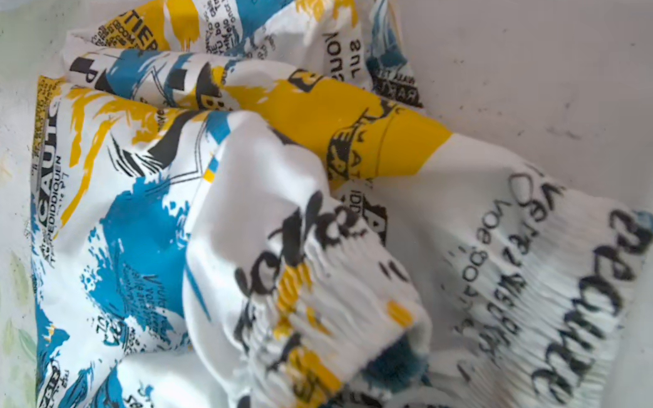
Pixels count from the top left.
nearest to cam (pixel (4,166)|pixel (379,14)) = Pixel (379,14)
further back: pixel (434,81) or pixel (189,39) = Pixel (189,39)
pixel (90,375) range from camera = 19 centimeters
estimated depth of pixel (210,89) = 16 centimeters
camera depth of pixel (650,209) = 15 centimeters
